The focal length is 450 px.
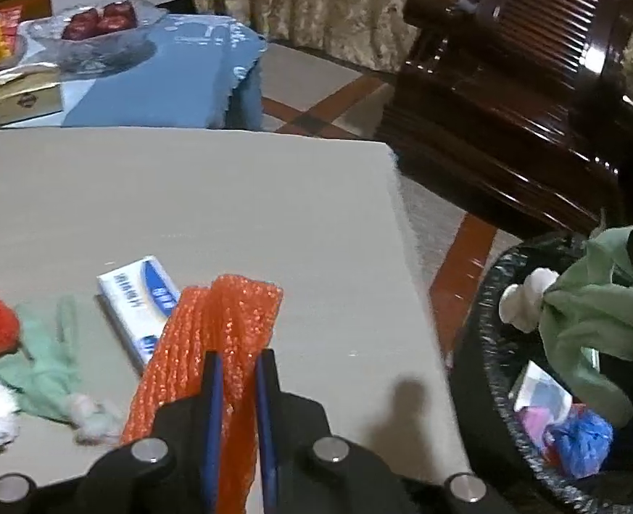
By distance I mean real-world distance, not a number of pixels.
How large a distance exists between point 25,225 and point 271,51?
2.002m

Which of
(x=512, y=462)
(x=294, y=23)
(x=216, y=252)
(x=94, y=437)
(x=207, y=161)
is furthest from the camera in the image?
(x=294, y=23)

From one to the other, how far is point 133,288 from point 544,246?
1.444 feet

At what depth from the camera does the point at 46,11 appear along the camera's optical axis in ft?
3.689

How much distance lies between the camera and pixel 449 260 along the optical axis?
124.1 cm

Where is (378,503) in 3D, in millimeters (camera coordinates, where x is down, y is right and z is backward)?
(41, 12, -67)

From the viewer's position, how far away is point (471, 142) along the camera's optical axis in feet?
4.224

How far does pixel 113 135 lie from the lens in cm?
54.6

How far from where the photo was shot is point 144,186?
1.587 ft

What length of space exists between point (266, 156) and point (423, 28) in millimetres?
944

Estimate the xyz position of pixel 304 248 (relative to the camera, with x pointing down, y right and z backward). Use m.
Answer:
(-0.009, -0.013, -0.460)

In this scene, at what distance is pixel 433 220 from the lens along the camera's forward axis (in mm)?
1355

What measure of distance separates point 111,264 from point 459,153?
46.25 inches

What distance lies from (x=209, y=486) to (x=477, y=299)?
384mm

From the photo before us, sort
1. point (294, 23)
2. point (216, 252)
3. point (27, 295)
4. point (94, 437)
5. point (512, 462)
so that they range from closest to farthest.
point (94, 437) < point (512, 462) < point (27, 295) < point (216, 252) < point (294, 23)

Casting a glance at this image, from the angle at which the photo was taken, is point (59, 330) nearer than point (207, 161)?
Yes

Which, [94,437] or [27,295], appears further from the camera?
[27,295]

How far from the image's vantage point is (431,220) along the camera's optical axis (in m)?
1.353

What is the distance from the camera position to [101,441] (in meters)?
0.276

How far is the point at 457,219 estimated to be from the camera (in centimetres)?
138.3

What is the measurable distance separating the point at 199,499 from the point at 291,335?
0.316 meters

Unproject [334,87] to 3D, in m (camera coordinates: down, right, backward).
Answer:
(-0.761, 0.100, -1.920)

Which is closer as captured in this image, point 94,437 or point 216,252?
point 94,437
